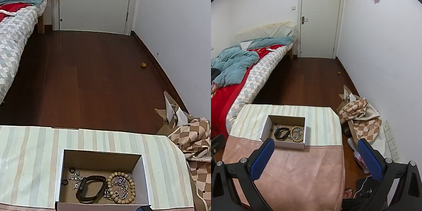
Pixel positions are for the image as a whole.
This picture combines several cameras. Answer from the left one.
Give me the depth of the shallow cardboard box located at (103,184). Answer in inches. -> 16.5 inches
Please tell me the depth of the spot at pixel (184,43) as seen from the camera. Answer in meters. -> 1.380 meters
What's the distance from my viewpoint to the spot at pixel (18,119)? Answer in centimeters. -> 112.2 centimeters
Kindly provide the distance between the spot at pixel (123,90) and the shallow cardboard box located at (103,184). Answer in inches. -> 45.5 inches
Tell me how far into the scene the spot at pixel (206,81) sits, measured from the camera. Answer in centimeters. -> 115.7 centimeters
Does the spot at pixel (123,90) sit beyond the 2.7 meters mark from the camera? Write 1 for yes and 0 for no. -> 0
